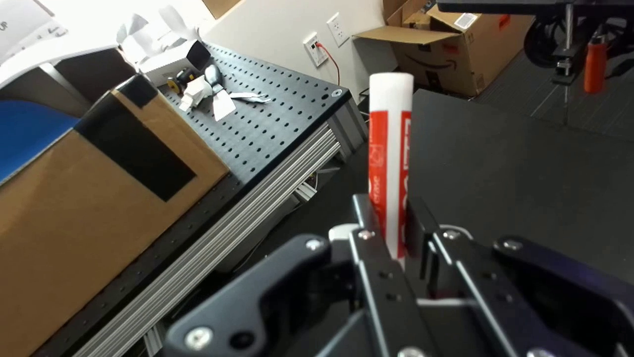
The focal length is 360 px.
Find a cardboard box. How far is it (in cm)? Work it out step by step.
Pixel: (454, 55)
Edges: (357, 34), (512, 58)
Size in the image = √((512 − 357)² + (58 − 34)²) = 157 px
Real size ≈ 59.7 cm
Distance = focal length × real size / size in the image = 360 × 59.7 / 157 = 136.9 cm
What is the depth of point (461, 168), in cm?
41.8
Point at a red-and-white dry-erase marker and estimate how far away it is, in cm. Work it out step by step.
Pixel: (390, 85)
Edges: (368, 167), (408, 168)
Size in the image = √((408 − 368)² + (168 − 167)²) = 40 px
Real size ≈ 1.7 cm
Distance = focal length × real size / size in the image = 360 × 1.7 / 40 = 15.3 cm
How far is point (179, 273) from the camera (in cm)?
44.1
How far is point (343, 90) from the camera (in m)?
0.471
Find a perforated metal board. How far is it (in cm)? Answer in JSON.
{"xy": [256, 135], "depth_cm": 48.8}
